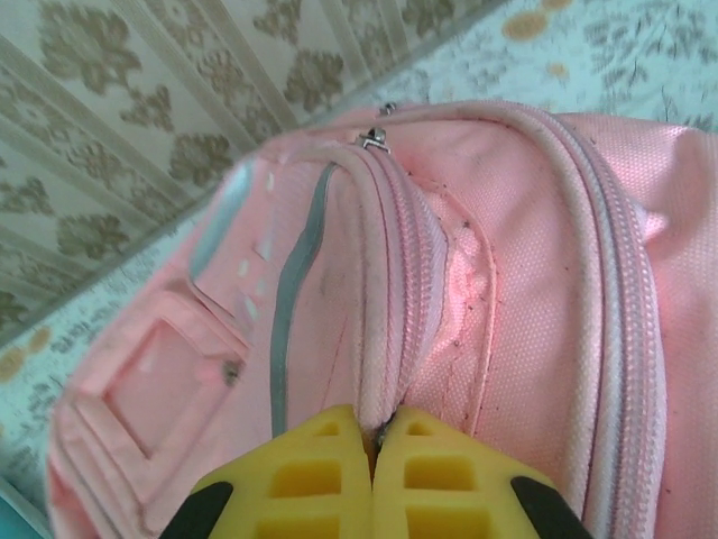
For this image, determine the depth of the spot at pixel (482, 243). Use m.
roughly 0.108 m
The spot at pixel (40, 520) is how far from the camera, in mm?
roughly 353 mm
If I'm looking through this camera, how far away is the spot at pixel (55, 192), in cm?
roughly 40.2 cm
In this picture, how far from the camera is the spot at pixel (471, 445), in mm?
roughly 73 mm
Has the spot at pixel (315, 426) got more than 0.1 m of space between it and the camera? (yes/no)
no
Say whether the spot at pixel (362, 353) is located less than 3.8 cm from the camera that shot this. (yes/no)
no
